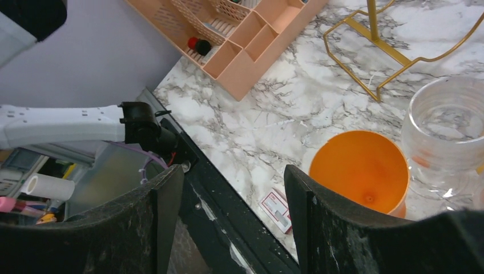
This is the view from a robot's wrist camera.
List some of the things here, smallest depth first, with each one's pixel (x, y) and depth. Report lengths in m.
clear plastic cup: [450, 83]; 0.196 m
orange cup: [366, 168]; 0.271 m
red and white box: [274, 204]; 0.403 m
pink plastic organizer tray: [246, 37]; 0.531 m
white paper roll: [37, 185]; 0.708 m

